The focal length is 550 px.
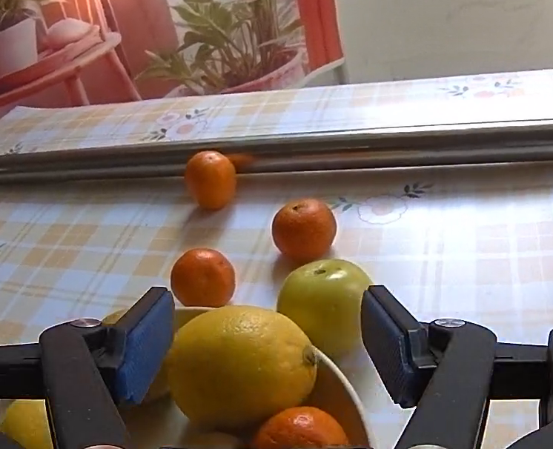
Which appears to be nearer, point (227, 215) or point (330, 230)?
point (330, 230)

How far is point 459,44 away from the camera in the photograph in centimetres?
137.1

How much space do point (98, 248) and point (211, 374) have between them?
0.662 feet

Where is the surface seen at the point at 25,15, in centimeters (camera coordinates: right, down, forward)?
(-45.8, -37.2, 88.0)

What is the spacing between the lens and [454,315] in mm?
269

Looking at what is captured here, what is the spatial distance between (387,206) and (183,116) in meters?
0.262

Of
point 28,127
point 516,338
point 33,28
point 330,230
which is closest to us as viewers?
point 516,338

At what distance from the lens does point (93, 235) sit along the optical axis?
39.9 cm

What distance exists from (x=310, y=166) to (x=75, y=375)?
318mm

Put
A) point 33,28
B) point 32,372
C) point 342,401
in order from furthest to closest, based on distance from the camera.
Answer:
point 33,28, point 342,401, point 32,372

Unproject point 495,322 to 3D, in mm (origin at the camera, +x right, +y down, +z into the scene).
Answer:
(108, 50, 258)

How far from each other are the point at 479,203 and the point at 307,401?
0.579 feet

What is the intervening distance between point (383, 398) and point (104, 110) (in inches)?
18.97

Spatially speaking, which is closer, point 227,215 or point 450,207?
point 450,207

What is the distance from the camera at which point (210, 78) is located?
1134 millimetres

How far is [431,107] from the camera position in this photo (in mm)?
438

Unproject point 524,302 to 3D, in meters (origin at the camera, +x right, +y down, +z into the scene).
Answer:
(0.126, 0.042, 0.261)

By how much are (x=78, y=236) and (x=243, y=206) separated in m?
0.130

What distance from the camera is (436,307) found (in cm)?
27.6

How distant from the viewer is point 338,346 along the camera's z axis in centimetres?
25.1

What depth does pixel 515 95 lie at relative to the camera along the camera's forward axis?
42.2cm

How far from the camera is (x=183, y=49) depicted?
107.8cm

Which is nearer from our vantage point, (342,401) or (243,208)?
(342,401)
